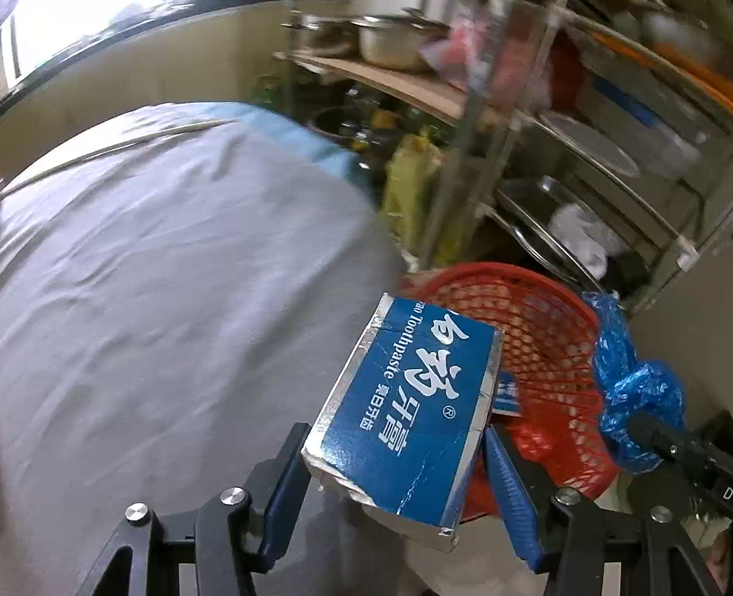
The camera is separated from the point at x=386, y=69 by 634 millimeters.
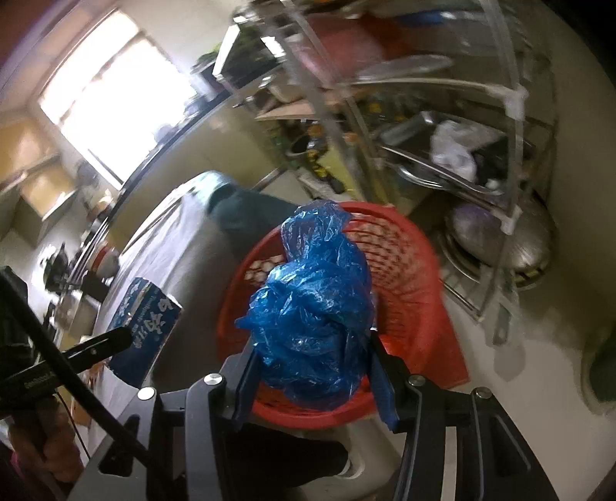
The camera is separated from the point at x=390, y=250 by 256 millimeters.
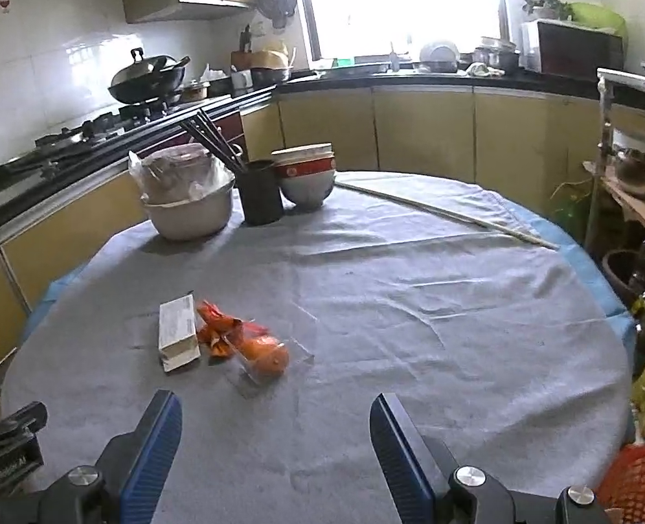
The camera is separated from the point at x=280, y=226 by 687 millimeters.
